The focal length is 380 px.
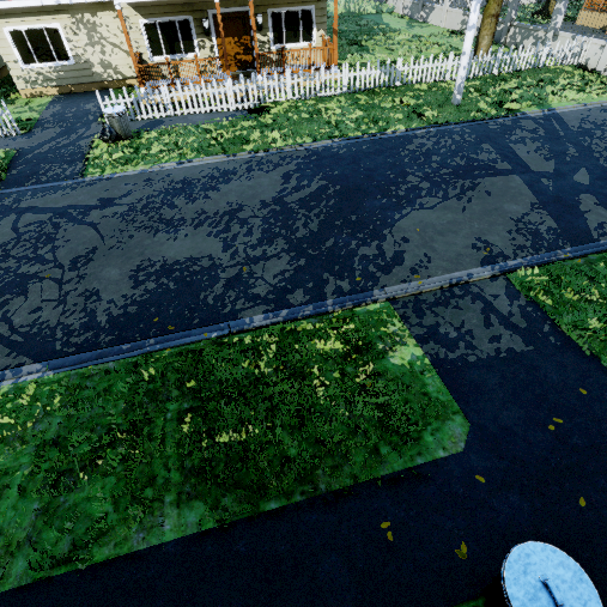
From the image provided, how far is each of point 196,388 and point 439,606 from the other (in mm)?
3666

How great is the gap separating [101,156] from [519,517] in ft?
42.7

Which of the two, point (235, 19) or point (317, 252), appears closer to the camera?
point (317, 252)

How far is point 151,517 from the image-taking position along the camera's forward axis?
14.1 feet

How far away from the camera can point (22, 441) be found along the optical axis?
5.07m

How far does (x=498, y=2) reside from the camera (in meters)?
16.0

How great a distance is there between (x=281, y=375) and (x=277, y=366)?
0.18 metres

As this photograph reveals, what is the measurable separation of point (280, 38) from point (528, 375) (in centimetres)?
1672

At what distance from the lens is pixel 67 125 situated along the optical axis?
13545 millimetres

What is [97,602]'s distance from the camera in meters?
3.77

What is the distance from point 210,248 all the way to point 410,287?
4.12 metres

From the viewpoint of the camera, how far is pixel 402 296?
22.0 ft

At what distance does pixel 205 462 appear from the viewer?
4.69 meters

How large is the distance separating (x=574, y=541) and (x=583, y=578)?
1143 mm

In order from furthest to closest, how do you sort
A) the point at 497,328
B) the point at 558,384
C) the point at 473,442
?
the point at 497,328
the point at 558,384
the point at 473,442

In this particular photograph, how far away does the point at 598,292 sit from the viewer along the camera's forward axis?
6.41 m

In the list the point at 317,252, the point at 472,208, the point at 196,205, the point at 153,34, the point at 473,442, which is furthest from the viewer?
the point at 153,34

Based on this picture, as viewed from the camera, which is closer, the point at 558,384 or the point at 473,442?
the point at 473,442

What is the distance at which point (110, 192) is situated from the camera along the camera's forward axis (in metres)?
10.0

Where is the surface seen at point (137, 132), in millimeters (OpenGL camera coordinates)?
(-5607, 5806, -12785)

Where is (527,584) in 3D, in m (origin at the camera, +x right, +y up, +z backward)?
(1.69, -2.11, -2.96)

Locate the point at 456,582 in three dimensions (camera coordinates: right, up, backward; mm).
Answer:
(1455, -2632, -3720)

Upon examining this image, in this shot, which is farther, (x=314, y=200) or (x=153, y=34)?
(x=153, y=34)
